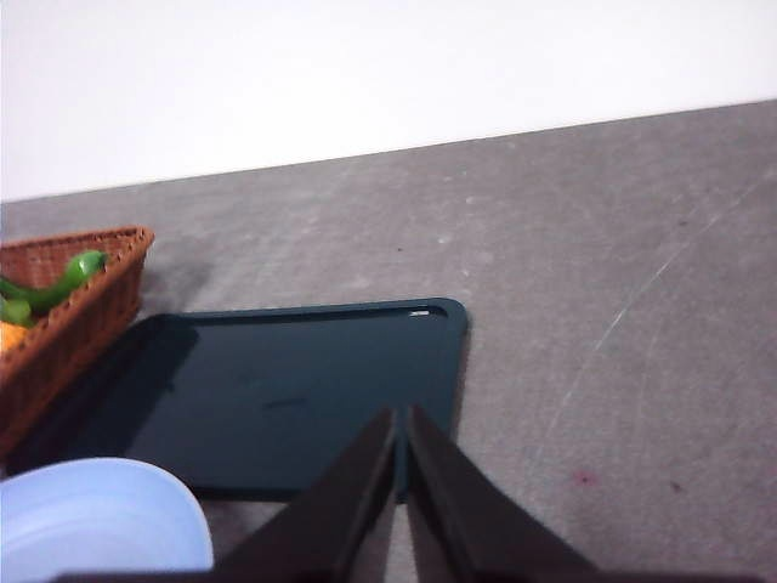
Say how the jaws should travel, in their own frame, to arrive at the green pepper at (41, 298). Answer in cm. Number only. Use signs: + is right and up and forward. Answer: -28.8, -9.5, 30.8
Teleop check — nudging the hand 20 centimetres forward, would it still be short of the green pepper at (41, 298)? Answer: Yes.
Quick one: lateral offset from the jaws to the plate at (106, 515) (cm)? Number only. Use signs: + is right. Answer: -14.7
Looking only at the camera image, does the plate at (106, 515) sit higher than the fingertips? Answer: No.
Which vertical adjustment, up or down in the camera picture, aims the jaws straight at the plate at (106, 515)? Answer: down
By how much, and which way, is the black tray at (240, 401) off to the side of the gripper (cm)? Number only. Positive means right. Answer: -9.8
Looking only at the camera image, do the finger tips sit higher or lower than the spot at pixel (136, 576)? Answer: Higher.
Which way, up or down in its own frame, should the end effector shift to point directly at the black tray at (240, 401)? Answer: down
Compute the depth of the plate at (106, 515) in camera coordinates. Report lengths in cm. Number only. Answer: 27.5
